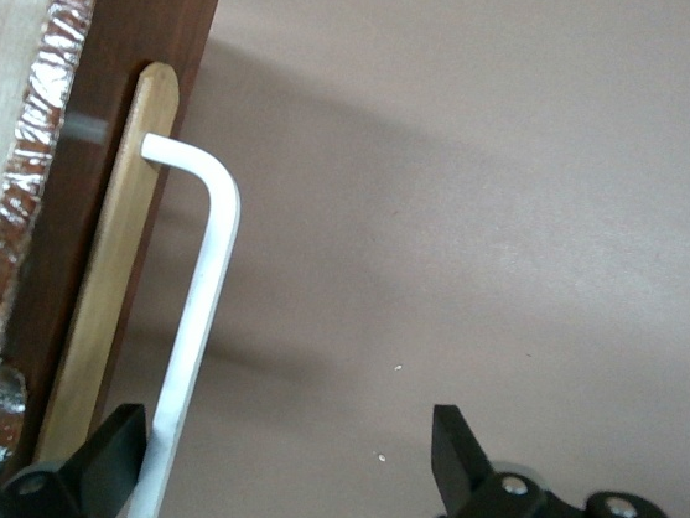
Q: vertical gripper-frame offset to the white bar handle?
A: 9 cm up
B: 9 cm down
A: A
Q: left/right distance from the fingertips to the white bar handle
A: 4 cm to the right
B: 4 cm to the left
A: B
